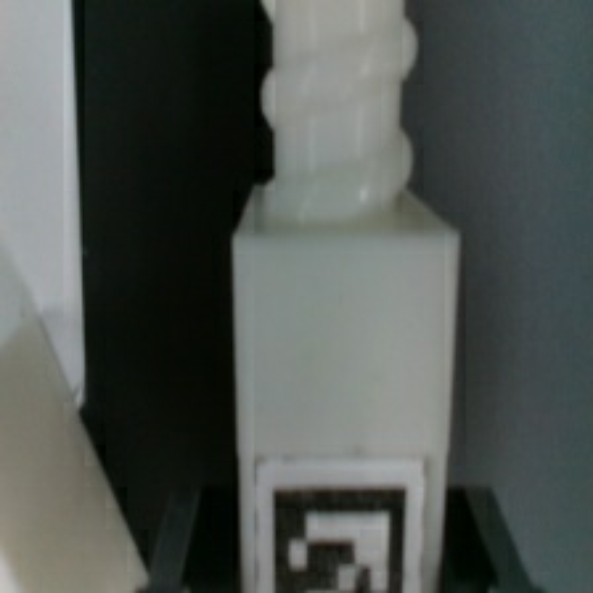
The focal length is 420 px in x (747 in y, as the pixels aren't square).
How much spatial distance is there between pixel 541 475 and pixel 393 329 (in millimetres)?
81

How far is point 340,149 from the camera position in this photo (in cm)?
6.3

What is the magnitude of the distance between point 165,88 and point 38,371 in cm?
4.6

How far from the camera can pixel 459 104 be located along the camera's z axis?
0.324 feet

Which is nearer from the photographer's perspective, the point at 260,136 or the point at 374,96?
the point at 374,96

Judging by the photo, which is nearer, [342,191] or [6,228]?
[342,191]

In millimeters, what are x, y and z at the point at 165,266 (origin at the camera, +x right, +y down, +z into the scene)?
(-32, -3, 100)

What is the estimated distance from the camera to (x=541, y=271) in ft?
0.35

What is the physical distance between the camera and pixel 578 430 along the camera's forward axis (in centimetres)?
11.5

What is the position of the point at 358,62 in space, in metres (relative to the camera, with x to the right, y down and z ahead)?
(0.009, -0.019, 0.062)

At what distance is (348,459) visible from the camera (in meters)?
0.06

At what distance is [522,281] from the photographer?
107mm

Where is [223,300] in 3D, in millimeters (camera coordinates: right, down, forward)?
(-19, 1, 102)

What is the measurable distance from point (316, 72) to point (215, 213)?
44 mm

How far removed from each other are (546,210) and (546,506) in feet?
0.16

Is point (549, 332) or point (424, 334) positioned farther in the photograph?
point (549, 332)

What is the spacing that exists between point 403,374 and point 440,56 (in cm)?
5.4

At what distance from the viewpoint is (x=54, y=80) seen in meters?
0.09

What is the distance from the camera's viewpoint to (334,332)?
6.1 cm

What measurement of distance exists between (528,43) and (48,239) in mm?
114

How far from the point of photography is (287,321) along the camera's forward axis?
6.0cm
